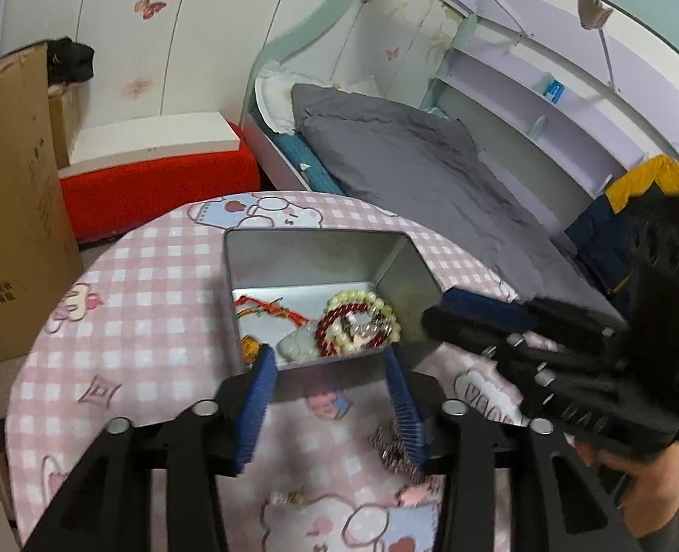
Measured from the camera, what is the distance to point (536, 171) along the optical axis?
1.28m

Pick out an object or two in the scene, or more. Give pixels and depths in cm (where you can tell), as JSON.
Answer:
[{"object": "silver chain", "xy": [389, 446]}, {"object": "metal tin", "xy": [312, 250], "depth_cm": 21.8}, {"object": "pink checked table", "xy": [140, 315], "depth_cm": 18.1}, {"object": "red cord bracelet", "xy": [268, 308]}, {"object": "pale green charm", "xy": [296, 344], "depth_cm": 20.6}, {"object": "pale bead bracelet", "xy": [367, 298]}]

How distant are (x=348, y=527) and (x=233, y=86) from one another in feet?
4.63

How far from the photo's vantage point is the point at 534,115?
118.0 cm

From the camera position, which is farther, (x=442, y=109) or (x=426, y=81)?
(x=442, y=109)

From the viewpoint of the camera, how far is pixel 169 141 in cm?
85.9

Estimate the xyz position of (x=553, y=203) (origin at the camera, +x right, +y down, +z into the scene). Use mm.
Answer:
(1099, -365, 1245)

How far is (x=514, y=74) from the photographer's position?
1.17 metres

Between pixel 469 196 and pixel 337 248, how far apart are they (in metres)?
0.97

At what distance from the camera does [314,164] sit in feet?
3.12

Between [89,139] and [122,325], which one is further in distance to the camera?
[89,139]

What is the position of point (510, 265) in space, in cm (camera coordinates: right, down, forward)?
(52.2, -3.2, 82.6)

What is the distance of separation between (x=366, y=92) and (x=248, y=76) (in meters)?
0.63

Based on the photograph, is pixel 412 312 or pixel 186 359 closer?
pixel 186 359

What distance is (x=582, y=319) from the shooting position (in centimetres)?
13.8

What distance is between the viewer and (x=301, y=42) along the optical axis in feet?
3.35

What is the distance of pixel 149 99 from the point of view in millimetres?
884

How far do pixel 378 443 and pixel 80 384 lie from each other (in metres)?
0.20
